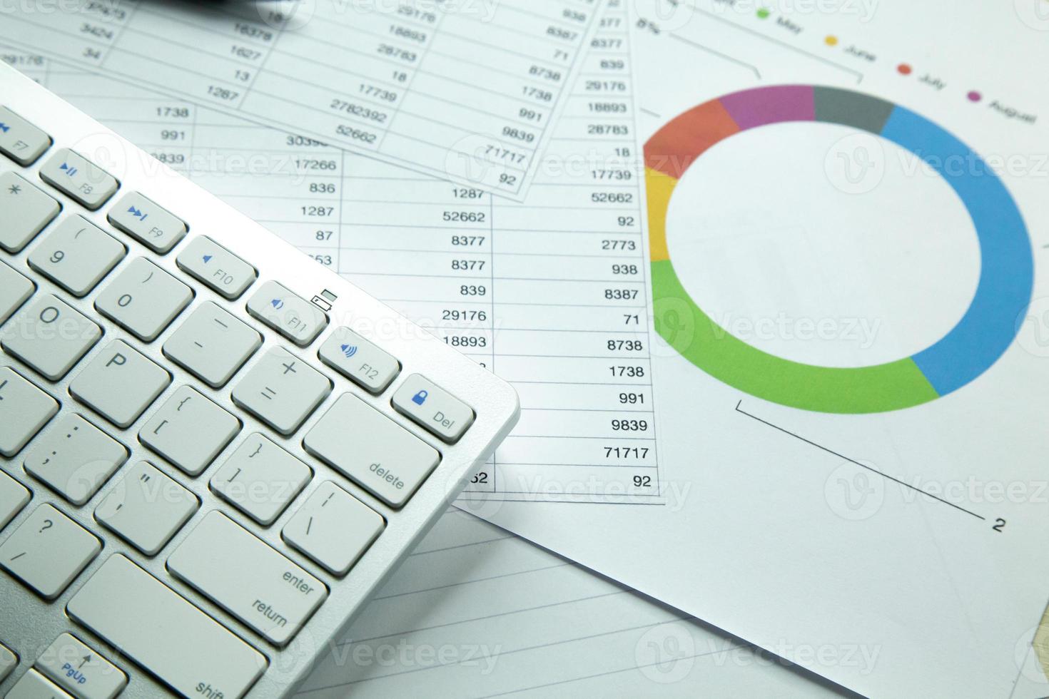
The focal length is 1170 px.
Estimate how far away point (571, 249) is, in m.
0.313
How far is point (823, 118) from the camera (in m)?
0.335
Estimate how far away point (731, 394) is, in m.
0.298
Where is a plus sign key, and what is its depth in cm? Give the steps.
Location: (281, 390)
Edge pixels: (233, 391), (330, 389)
Span in the image = √((330 − 233)² + (391 − 389)²) = 97 px
True span ≈ 2.1 cm
Distance = focal length × true span / span in the image = 1170 × 2.1 / 97 = 25.3 cm
